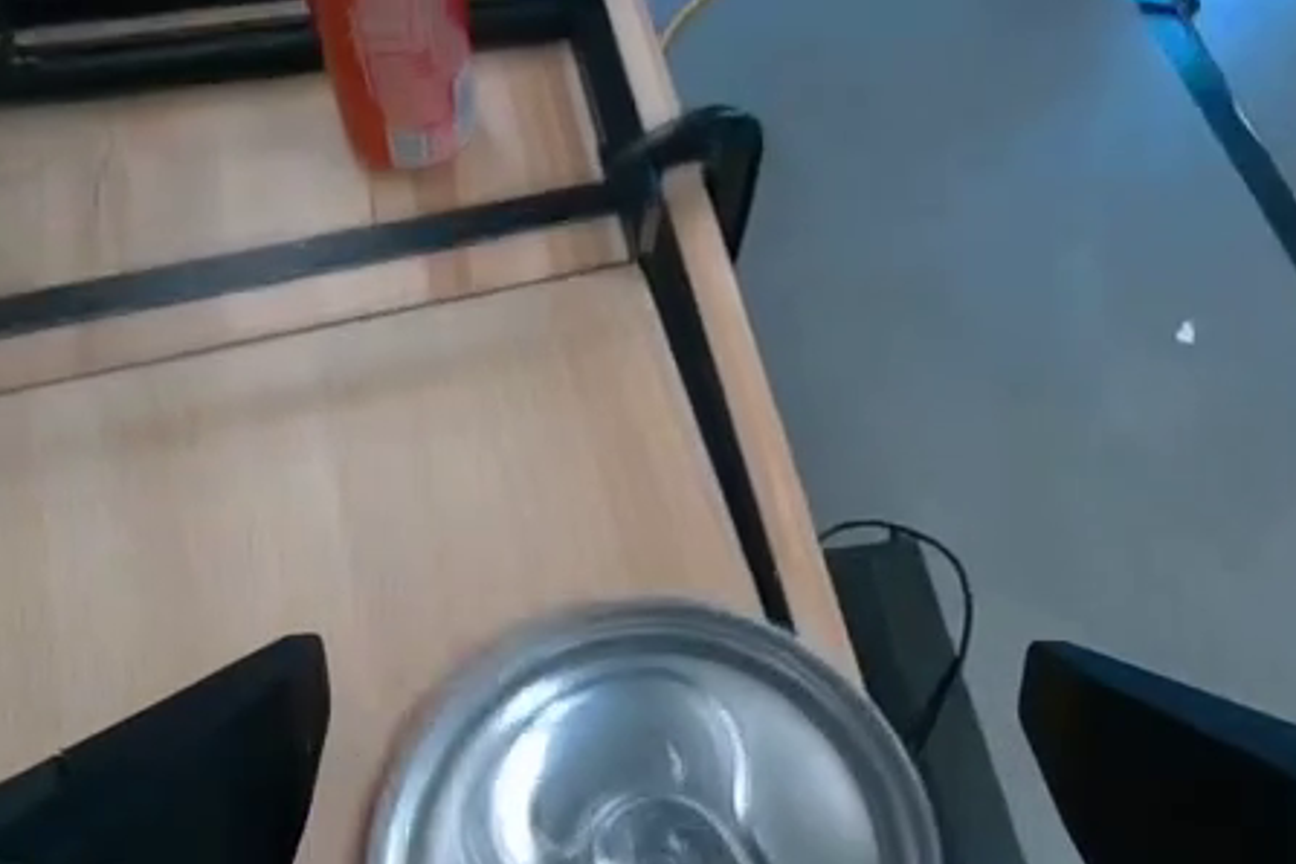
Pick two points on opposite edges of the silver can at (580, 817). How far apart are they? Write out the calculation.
Actual size ≈ 12.2 cm
Endpoints: (375, 817), (932, 817)
Size in pixels = 932 − 375 = 557 px
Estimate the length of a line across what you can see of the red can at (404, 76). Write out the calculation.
Actual size ≈ 5.8 cm
Endpoints: (335, 82), (468, 71)
Size in pixels = √((468 − 335)² + (82 − 71)²) = 133 px
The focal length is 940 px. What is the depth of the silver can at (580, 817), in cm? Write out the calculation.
Distance from the camera = focal length × actual size ÷ size in pixels = 940 × 12.2 ÷ 557 = 20.6 cm
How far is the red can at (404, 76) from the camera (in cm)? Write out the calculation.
Distance from the camera = focal length × actual size ÷ size in pixels = 940 × 5.8 ÷ 133 = 41.0 cm
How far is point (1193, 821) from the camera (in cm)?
8.1
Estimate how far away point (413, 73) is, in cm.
40.1
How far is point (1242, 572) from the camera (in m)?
1.31
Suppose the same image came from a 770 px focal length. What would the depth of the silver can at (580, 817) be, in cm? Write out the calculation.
Distance from the camera = focal length × actual size ÷ size in pixels = 770 × 12.2 ÷ 557 = 16.9 cm
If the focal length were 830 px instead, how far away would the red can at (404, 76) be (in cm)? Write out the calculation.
Distance from the camera = focal length × actual size ÷ size in pixels = 830 × 5.8 ÷ 133 = 36.2 cm
